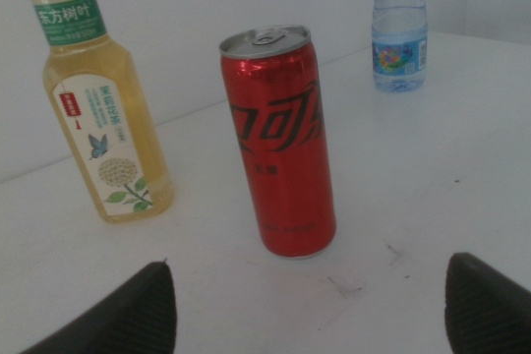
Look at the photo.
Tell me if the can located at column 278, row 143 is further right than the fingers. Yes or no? no
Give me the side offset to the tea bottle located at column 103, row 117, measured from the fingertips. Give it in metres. 0.141 metres to the left
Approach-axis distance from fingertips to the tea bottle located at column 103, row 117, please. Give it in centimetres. 21.9 centimetres
